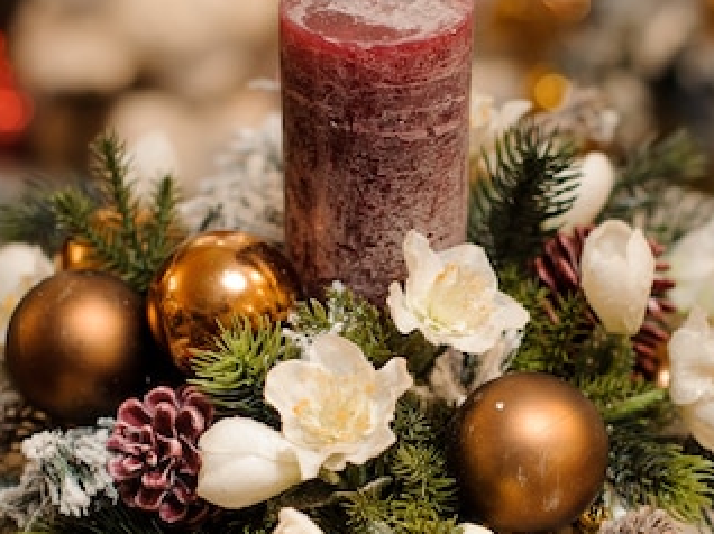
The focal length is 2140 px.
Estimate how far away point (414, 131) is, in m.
0.787
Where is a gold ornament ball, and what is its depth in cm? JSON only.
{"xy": [528, 452], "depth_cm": 77.3}
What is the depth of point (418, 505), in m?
0.775
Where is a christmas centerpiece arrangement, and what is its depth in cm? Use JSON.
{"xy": [382, 404], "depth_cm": 76.4}
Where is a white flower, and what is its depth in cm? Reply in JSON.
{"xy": [706, 387], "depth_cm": 80.2}
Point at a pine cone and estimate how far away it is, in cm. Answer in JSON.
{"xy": [569, 281], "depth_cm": 84.4}
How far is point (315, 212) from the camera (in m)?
0.816
